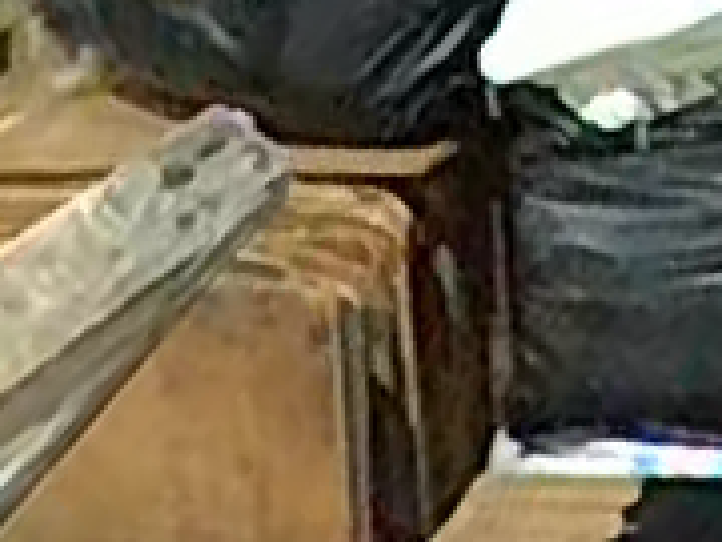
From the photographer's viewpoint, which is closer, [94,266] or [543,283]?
[94,266]

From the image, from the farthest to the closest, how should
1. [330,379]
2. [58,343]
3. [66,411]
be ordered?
[330,379]
[66,411]
[58,343]

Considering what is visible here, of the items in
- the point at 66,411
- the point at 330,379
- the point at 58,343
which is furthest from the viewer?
the point at 330,379

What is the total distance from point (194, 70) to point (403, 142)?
24.0 centimetres

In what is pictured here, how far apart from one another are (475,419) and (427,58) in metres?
0.32

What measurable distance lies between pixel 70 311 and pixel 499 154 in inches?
53.63

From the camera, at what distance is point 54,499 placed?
200.2 cm

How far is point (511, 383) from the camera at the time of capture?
1980mm

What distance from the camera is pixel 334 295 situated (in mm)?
1867

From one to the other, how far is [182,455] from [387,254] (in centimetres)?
24.2

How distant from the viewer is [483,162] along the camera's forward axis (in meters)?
1.94

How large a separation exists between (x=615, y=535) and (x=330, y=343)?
0.909 feet

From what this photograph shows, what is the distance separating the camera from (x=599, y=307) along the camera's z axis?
1.89 m

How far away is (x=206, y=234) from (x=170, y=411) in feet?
4.34

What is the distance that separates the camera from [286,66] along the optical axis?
2.10 metres

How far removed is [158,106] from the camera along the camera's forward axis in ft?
7.44

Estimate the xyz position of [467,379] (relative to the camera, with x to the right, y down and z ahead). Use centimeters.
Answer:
(9.3, 9.5, 200.4)

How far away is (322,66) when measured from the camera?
6.806ft

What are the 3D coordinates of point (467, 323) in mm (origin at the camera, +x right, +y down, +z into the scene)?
(93, 46, 2019)

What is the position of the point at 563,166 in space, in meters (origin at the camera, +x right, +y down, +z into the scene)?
(0.164, -0.085, 1.857)

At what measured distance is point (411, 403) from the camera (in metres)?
1.93

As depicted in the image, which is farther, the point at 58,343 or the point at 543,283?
the point at 543,283
